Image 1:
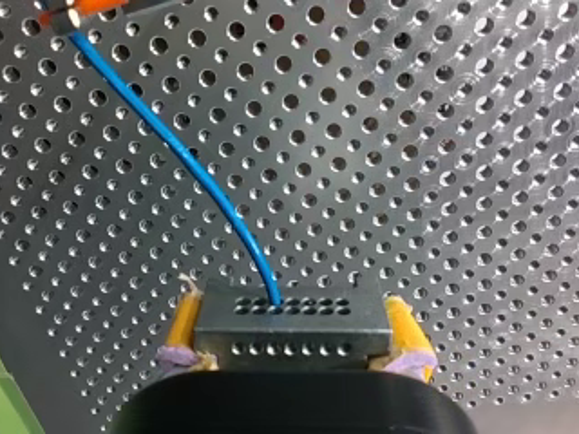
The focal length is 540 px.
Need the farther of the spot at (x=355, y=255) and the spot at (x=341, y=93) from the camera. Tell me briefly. The more distant is the spot at (x=355, y=255).
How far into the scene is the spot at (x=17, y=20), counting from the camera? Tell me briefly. Depth: 272 mm.
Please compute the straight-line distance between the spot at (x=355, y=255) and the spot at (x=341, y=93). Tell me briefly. approx 104 mm
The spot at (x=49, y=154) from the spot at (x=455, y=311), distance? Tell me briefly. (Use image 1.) That's roughly 271 mm.
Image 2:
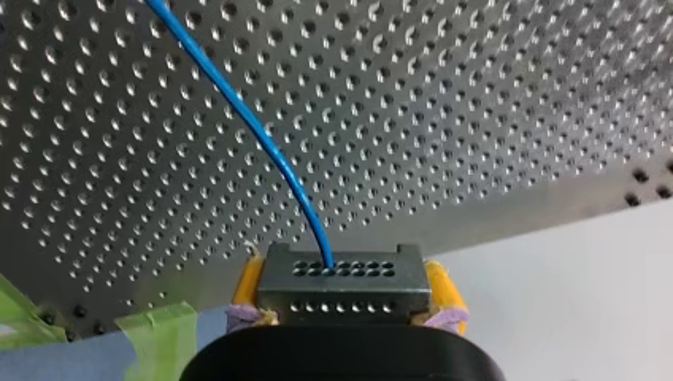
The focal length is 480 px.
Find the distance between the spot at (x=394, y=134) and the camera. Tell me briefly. It's 339 mm away.
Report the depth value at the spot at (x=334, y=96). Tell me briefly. Estimated at 310 mm.
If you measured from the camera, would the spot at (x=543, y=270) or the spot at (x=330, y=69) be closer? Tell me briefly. It's the spot at (x=330, y=69).
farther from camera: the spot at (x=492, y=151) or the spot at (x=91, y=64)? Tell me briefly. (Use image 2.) The spot at (x=492, y=151) is deeper.
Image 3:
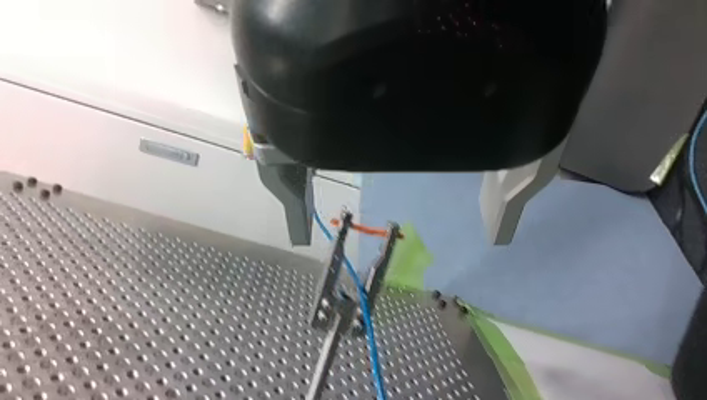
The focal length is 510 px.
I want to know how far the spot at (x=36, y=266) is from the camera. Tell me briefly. 435 mm from the camera.
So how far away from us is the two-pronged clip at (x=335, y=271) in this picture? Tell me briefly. It's 257 mm away.
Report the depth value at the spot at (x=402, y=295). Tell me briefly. The spot at (x=402, y=295) sits about 653 mm away.
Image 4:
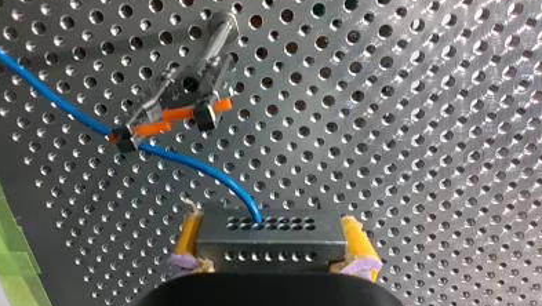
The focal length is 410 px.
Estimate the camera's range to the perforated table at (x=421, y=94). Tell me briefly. Maybe 288 mm.
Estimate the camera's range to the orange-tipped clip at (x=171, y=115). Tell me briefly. I'd say 126 mm.
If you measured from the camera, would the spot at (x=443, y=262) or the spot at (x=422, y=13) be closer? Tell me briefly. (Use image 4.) The spot at (x=422, y=13) is closer.
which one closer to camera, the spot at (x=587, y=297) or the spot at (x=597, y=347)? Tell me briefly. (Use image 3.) That's the spot at (x=597, y=347).
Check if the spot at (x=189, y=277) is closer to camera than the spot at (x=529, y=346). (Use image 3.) Yep
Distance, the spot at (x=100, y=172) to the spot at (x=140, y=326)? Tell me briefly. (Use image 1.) Roughly 115 mm in a straight line.
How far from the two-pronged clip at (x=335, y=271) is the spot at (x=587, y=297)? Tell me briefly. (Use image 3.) I'd say 771 mm.
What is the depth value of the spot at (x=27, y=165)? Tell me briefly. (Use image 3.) Its depth is about 1002 mm.
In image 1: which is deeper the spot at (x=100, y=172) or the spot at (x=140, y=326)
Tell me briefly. That would be the spot at (x=140, y=326).
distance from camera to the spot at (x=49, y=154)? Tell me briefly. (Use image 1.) Close to 307 mm.
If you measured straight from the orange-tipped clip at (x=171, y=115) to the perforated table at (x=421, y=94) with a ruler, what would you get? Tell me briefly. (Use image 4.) About 212 mm.
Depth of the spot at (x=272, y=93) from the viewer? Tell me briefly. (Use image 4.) The camera is 289 mm from the spot at (x=272, y=93).
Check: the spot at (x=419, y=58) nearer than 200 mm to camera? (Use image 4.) Nope
